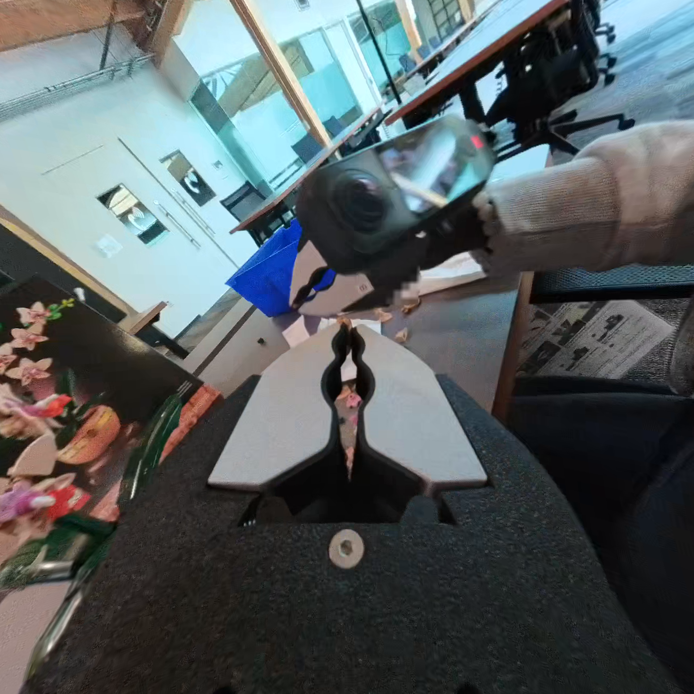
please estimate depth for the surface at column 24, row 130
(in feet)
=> 11 feet
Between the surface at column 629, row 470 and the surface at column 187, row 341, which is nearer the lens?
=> The surface at column 629, row 470
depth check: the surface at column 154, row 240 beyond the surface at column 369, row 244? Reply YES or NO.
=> YES
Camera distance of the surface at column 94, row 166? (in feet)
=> 13 feet
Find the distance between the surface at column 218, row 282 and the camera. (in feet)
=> 16 feet
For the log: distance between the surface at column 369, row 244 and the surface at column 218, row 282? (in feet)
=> 18 feet
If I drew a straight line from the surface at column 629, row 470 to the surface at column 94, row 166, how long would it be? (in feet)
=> 18 feet
